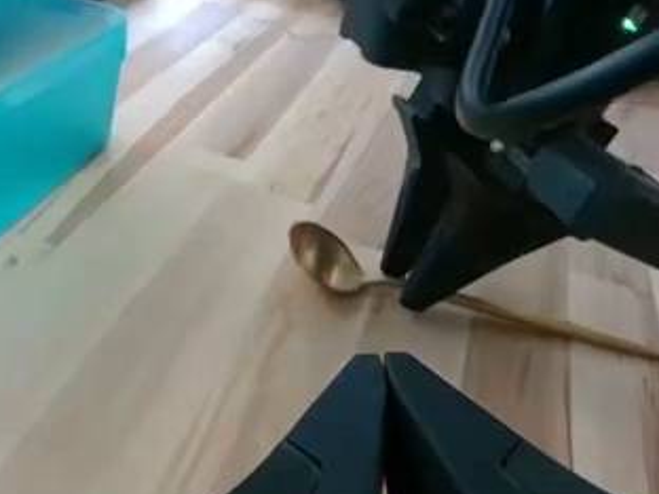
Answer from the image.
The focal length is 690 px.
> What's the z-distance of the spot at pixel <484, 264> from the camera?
about 274 millimetres
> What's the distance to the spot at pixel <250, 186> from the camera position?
about 357 millimetres
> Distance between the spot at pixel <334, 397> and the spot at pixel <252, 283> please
about 210 millimetres
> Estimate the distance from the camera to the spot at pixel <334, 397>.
about 87 millimetres
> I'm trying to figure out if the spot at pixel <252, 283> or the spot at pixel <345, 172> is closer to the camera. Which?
the spot at pixel <252, 283>
